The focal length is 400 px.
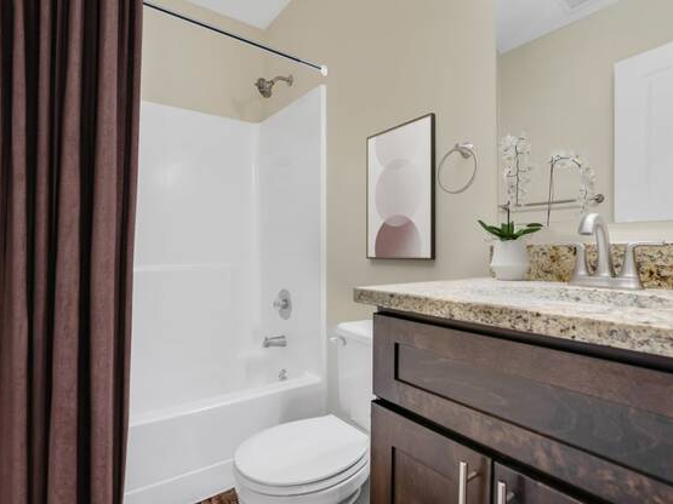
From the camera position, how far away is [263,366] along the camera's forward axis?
2451 mm

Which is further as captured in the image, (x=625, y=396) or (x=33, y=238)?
(x=33, y=238)

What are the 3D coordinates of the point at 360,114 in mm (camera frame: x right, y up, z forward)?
(109, 618, 1809)

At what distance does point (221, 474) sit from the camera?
5.54 ft

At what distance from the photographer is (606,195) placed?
99cm

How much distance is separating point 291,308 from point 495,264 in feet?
4.44

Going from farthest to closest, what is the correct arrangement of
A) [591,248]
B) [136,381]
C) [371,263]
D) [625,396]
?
[136,381] → [371,263] → [591,248] → [625,396]

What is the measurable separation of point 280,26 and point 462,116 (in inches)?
66.0

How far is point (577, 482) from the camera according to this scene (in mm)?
506

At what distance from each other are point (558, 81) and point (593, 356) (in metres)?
0.90

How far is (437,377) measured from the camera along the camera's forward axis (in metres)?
0.69

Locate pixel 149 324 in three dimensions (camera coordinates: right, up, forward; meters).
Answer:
(-1.02, -0.39, 2.22)

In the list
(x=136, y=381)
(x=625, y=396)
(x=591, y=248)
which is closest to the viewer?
(x=625, y=396)

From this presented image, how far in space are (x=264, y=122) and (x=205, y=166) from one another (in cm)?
47

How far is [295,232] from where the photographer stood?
2.27 m

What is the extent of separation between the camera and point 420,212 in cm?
150

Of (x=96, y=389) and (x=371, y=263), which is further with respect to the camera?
(x=371, y=263)

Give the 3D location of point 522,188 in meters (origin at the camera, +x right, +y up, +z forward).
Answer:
(0.55, 0.19, 1.18)

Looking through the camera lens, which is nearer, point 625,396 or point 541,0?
point 625,396

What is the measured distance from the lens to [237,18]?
2576mm

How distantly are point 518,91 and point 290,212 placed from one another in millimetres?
1399

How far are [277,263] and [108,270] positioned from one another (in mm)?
1378

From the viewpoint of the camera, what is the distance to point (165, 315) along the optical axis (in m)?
2.26
